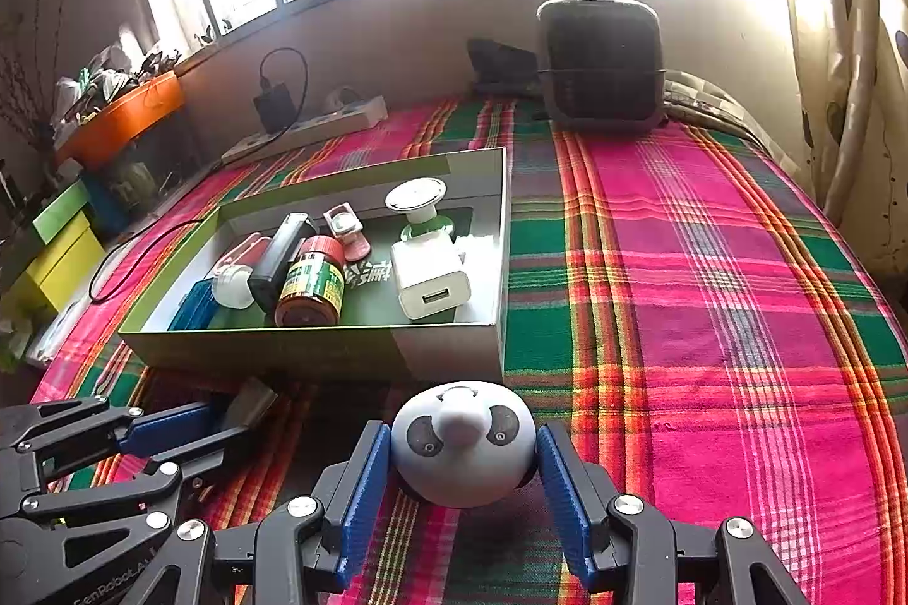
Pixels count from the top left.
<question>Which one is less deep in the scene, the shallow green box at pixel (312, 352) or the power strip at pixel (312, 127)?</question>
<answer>That's the shallow green box.</answer>
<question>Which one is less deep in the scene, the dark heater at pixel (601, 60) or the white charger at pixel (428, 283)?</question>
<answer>That's the white charger.</answer>
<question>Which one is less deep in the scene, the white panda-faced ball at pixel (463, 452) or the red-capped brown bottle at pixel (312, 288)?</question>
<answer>That's the white panda-faced ball.</answer>
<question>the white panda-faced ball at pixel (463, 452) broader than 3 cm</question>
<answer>Yes</answer>
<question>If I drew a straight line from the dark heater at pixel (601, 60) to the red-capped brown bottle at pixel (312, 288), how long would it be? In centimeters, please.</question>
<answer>It comes to 30.4 cm.</answer>
